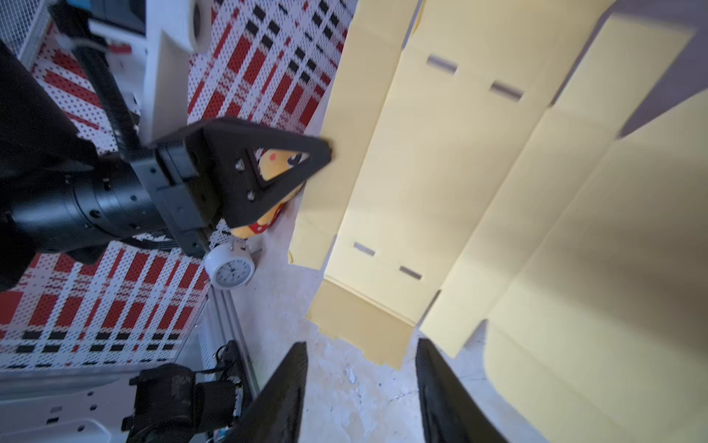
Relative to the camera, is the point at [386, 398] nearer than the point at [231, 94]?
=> Yes.
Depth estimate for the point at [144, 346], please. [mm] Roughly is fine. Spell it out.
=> Six hundred ten millimetres.
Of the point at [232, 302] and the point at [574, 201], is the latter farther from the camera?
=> No.
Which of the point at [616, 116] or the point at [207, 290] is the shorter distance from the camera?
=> The point at [616, 116].
